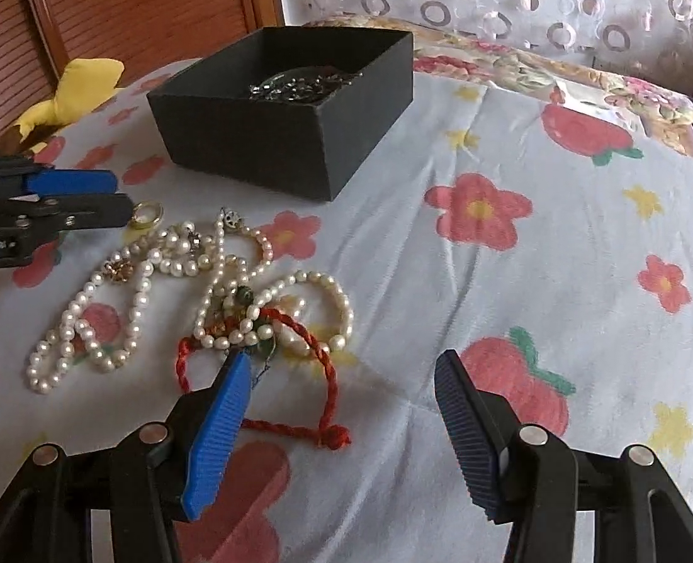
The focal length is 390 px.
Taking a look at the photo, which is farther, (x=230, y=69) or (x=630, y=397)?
(x=230, y=69)

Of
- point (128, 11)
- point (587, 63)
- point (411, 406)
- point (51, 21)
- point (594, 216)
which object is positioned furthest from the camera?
point (587, 63)

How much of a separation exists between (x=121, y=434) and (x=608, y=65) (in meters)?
2.151

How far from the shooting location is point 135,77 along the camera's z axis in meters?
0.791

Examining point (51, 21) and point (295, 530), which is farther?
point (51, 21)

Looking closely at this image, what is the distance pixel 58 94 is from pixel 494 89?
0.687m

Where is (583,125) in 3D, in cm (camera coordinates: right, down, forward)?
(17.9, -11.4, 23.4)

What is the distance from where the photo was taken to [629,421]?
0.112m

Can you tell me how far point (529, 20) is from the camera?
1.399 metres

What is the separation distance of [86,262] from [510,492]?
9.04 inches

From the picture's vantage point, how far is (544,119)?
23.9 cm

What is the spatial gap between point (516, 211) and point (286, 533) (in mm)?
176

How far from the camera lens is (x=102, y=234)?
0.668 ft

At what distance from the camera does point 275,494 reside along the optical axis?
0.114 m

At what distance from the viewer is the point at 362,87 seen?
0.588ft

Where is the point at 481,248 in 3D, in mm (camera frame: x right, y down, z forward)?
(62, -15, 171)

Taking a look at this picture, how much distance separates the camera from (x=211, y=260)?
17.5 centimetres
